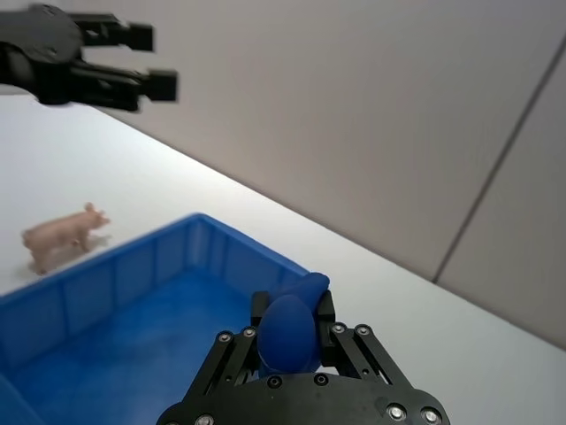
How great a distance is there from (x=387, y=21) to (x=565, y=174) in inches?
11.18

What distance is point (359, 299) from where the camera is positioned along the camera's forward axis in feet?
1.47

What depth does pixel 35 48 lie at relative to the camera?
0.18 m

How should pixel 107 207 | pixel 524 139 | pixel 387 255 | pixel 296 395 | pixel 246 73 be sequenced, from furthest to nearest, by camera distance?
pixel 246 73
pixel 387 255
pixel 107 207
pixel 524 139
pixel 296 395

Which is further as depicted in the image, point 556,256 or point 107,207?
point 107,207

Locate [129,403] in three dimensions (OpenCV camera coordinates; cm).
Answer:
(-12.0, 15.0, 27.3)

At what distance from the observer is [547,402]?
365 millimetres

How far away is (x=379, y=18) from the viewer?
1.496ft

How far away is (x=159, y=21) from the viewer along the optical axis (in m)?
0.67

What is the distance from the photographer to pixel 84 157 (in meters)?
0.62

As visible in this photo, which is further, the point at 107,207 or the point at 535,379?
the point at 107,207

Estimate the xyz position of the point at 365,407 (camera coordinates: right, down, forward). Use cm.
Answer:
(2.5, 5.7, 10.2)

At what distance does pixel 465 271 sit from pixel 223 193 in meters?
0.40

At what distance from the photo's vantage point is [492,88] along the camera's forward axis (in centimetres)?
41.0

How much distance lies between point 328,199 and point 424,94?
21.4cm

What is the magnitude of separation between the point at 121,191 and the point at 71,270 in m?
0.28

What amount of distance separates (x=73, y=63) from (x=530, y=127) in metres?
0.46

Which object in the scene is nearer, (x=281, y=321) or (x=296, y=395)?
(x=296, y=395)

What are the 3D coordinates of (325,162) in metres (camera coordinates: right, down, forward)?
(0.072, -0.081, 0.563)

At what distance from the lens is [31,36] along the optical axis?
0.19 meters

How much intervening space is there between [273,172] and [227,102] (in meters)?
0.15

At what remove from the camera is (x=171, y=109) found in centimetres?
72.0

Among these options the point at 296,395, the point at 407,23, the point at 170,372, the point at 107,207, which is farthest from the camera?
the point at 107,207
